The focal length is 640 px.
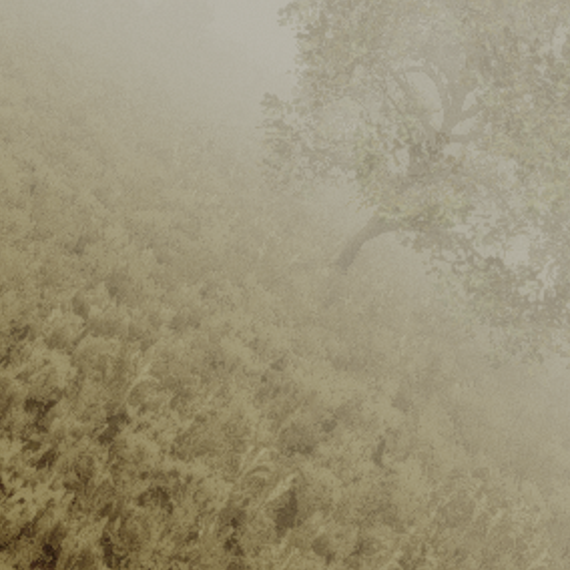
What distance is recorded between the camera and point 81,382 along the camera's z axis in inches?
219

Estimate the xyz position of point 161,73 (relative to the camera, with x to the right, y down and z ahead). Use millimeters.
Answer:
(-4677, -8074, 23380)

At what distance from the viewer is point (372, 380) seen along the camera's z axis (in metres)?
9.17

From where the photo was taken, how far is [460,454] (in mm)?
8790

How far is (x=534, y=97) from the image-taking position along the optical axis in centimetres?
872

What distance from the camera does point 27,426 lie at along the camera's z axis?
215 inches

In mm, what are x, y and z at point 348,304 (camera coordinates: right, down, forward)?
(984, 241, 10241)

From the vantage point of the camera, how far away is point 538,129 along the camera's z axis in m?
8.58

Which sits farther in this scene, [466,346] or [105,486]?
[466,346]

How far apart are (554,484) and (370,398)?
9.96 feet

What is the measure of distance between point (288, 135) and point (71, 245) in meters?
6.90

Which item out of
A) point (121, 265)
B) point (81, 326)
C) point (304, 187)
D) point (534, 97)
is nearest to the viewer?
point (81, 326)

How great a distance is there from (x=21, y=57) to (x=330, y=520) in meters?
11.7

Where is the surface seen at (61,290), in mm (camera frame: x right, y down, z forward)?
(-2423, 18, 6930)

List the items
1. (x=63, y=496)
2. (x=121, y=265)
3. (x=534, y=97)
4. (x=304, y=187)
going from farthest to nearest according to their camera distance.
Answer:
(x=304, y=187) > (x=534, y=97) > (x=121, y=265) > (x=63, y=496)

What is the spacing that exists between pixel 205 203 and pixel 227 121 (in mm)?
10524

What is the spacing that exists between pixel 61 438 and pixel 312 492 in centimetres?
235

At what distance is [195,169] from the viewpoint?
1315 centimetres

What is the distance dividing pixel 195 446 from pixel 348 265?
7605 millimetres

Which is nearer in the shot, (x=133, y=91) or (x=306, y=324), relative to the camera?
(x=306, y=324)

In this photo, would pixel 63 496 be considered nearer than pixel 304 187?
Yes

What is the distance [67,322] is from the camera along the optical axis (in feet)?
21.0

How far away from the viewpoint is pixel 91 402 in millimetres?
5736
